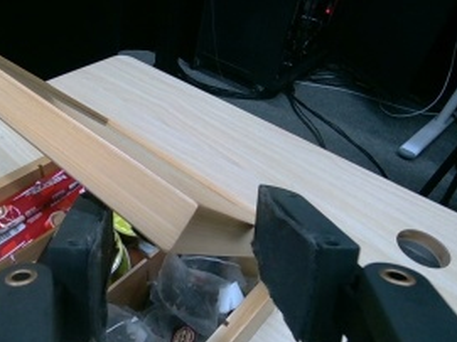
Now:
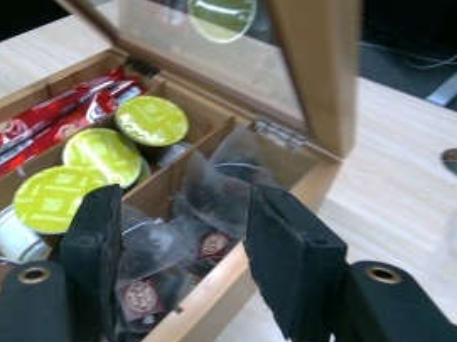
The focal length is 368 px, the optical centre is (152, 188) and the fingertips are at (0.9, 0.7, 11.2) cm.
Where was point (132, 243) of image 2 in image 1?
[112, 339]
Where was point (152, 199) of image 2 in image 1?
[131, 289]
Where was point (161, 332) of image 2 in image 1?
out of view
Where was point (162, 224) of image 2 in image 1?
[138, 322]
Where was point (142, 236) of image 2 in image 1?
[120, 331]
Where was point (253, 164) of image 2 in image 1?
[221, 259]
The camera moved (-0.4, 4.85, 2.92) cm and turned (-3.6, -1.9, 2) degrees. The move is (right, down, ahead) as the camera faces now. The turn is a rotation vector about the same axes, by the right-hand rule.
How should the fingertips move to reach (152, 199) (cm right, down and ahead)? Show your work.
In image 1: (131, 289)
Lens distortion: small
Corrected for the turn = (131, 289) rotated by (3.6, 1.9, -2) degrees = (147, 265)
Parallax in y = 265 - 199 = 66 px
Pixels from centre = 265 - 188 = 77 px
Depth = (focal length × move down - pixels from centre × move ahead) / parallax = (368 × 4.85 - 77 × 2.92) / 66 = (1784.8 - 224.84) / 66 = 1559.96 / 66 = 23.6 cm
Right of the camera = (x - centre x) × depth / focal length = (152 - 152) × 23.6 / 368 = 0.0 cm
Down from the camera = (y - centre y) × depth / focal length = (199 - 188) × 23.6 / 368 = 0.7 cm
From the fingertips = (right, down, depth) - fingertips = (0.0, 0.7, 23.6) - (0.9, 0.7, 11.2) = (-0.9, 0.0, 12.4) cm
Would closing now pinch that exact spot? no
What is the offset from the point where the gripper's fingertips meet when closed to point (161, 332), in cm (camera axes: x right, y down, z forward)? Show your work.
In image 1: out of view, so can't triangulate
Depth by eye ≈ 16.3 cm
Right of the camera = (x - centre x) × depth / focal length = (161 - 152) × 16.3 / 368 = 0.4 cm
Down from the camera = (y - centre y) × depth / focal length = (332 - 188) × 16.3 / 368 = 6.4 cm
From the fingertips = (right, down, depth) - fingertips = (0.4, 6.4, 16.3) - (0.9, 0.7, 11.2) = (-0.5, 5.7, 5.1) cm
Would closing now pinch that exact spot? no
